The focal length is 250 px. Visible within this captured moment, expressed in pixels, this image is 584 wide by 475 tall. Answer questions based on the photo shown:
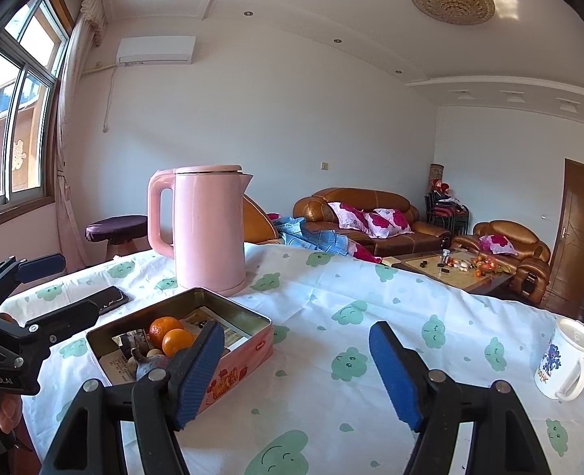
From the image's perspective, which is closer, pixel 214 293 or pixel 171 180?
pixel 214 293

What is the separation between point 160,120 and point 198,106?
1.343 feet

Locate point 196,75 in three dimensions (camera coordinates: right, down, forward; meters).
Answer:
(-0.966, -1.666, 2.011)

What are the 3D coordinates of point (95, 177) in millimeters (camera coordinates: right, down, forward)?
(-1871, -623, 1776)

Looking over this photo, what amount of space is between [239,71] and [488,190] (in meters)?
3.981

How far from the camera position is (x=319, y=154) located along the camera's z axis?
2.898m

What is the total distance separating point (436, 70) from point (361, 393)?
410.2 centimetres

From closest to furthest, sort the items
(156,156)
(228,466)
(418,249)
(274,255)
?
(228,466)
(274,255)
(156,156)
(418,249)

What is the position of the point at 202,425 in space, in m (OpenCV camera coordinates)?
(-0.085, 0.172, 0.171)

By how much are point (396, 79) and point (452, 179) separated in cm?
199.4

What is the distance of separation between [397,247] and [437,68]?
2.758 meters

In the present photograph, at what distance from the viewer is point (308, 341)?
0.315m

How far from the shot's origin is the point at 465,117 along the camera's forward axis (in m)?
3.271

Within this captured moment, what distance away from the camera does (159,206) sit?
41.9 cm

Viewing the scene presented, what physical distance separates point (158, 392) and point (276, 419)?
17.7 centimetres

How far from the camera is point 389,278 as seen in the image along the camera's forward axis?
0.414 m

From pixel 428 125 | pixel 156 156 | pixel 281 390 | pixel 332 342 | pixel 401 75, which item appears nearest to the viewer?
pixel 281 390

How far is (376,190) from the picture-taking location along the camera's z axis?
126.68 inches

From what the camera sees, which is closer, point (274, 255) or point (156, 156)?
point (274, 255)

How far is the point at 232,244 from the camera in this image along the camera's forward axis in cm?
42.2

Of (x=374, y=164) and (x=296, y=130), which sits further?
(x=374, y=164)

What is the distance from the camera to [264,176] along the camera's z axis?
264.6 centimetres

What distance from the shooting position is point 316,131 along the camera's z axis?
281.0cm
